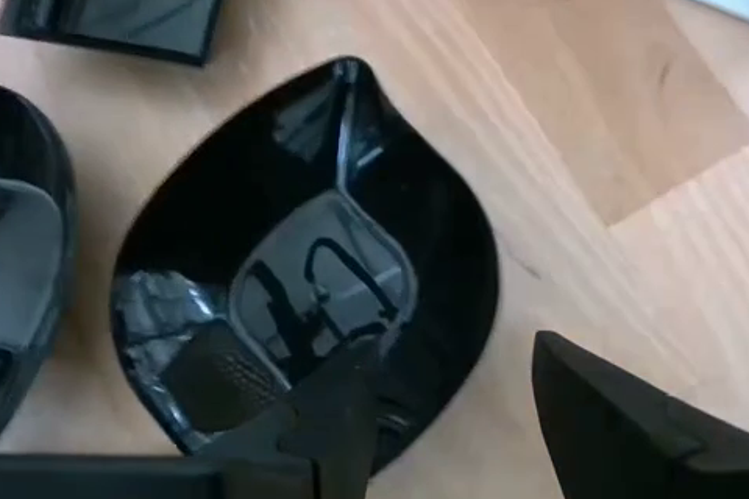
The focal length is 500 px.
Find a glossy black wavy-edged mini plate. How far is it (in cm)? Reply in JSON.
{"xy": [309, 245], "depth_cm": 12.4}
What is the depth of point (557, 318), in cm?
13.2
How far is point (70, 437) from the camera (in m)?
0.143
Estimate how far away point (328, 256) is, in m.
0.123
